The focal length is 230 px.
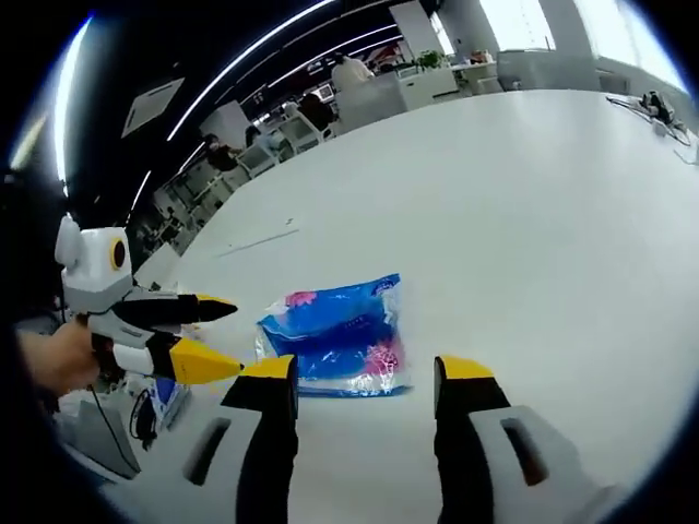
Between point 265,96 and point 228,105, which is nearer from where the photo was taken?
point 265,96

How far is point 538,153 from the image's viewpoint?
24.9 centimetres

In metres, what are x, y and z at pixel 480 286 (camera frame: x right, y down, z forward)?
(0.099, 0.026, 0.171)

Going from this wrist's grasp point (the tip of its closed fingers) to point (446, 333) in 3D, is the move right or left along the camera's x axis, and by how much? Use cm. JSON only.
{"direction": "right", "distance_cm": 5.4}

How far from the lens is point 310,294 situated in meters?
0.24

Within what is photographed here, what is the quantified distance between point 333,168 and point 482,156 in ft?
1.15

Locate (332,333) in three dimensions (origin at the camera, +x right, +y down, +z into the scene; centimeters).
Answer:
(-2.2, 6.2, 17.3)

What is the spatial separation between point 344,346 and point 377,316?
0.147ft

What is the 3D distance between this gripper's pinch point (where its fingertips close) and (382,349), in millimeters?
41

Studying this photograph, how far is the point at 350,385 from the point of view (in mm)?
156

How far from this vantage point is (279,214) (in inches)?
18.87

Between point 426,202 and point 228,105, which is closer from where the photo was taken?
point 426,202

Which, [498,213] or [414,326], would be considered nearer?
[414,326]

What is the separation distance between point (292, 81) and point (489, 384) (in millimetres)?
3699

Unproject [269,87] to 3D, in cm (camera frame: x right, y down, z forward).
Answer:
(-135.4, -248.9, 256.6)

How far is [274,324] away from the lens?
0.20 meters

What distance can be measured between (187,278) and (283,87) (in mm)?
3334

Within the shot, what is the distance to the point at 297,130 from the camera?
92.73 inches

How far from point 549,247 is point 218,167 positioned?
3847mm

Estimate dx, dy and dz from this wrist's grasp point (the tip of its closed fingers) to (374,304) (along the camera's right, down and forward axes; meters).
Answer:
(-0.002, -0.021, 0.028)

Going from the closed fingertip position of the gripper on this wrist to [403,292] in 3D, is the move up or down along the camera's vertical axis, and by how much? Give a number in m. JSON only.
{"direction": "up", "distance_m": 0.022}

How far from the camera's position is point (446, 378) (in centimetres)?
8.0

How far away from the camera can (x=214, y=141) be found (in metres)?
2.69

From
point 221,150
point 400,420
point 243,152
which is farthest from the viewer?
point 221,150

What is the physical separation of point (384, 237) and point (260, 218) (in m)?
0.38

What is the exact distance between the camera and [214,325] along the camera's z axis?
0.30 metres

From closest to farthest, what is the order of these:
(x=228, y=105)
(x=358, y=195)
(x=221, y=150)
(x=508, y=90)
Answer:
(x=358, y=195) → (x=508, y=90) → (x=221, y=150) → (x=228, y=105)
